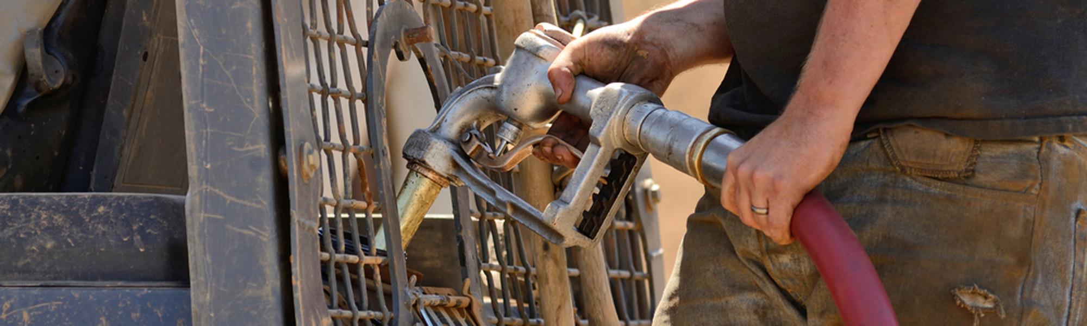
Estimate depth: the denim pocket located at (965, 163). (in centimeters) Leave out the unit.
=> 131.9
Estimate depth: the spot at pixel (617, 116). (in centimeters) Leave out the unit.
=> 140.2
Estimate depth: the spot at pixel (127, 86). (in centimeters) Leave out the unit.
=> 183.6
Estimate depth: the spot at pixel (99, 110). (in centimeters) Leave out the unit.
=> 182.7
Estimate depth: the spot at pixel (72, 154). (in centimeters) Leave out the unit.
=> 180.9
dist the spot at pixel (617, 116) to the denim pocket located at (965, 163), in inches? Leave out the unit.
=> 12.4
